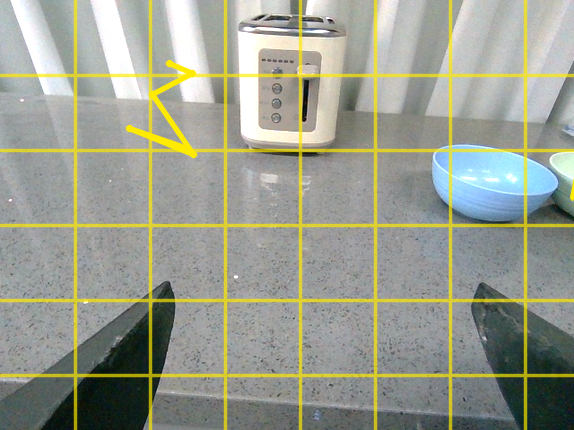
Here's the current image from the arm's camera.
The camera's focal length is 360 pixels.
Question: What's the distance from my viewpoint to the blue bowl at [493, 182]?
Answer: Looks like 462mm.

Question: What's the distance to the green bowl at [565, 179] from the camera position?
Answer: Approximately 412mm.

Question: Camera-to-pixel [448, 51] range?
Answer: Depth: 708mm.

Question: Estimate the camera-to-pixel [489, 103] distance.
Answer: It's about 788mm away.

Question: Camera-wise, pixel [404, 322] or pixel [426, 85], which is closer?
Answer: Going with pixel [404, 322].

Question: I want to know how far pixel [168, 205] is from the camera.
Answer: Somewhere near 429mm.

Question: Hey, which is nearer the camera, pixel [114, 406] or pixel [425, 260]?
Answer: Pixel [114, 406], it seems.

